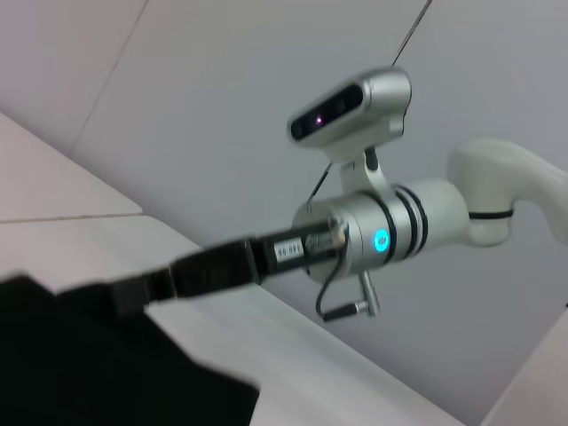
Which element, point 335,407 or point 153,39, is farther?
point 153,39

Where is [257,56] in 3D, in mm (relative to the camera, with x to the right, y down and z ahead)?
(-31, -245, 827)

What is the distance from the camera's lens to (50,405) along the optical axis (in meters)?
0.336

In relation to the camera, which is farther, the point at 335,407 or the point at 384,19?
the point at 384,19

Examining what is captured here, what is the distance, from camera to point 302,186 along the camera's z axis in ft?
2.721

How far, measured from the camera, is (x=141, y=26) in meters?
0.864

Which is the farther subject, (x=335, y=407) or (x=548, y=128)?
(x=548, y=128)

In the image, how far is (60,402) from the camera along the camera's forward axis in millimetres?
342

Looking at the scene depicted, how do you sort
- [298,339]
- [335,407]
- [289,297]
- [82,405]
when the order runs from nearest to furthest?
[82,405]
[335,407]
[298,339]
[289,297]

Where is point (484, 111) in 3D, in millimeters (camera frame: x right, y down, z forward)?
(286, -146, 757)

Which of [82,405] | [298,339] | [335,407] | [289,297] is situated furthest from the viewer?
[289,297]

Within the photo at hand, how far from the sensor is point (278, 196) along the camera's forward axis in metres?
0.839

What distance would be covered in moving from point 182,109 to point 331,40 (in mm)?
255

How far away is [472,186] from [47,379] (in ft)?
1.217

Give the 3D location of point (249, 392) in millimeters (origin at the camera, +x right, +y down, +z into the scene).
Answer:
(-25, 158, 486)

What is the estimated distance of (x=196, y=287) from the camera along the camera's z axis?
1.189ft

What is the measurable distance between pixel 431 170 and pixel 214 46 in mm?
381

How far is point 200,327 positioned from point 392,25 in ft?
1.652

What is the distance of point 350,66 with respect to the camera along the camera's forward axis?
2.614ft

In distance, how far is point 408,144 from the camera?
0.784 meters

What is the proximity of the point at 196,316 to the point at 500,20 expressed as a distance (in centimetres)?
56.0

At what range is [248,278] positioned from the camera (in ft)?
1.161

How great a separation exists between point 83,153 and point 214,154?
225mm
